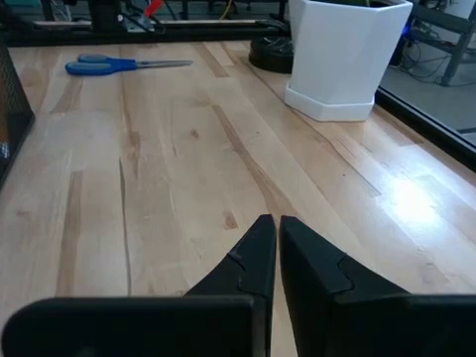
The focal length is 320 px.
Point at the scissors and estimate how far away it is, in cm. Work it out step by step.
Location: (93, 64)
Endpoints: (65, 65), (183, 65)
Size in pixels = 183 - 65 = 118 px
True size ≈ 17.9 cm
Distance = focal length · true size / size in pixels = 320 · 17.9 / 118 = 48.5 cm
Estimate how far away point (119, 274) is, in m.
0.217
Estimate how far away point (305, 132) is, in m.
0.391
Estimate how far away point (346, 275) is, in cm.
6.5
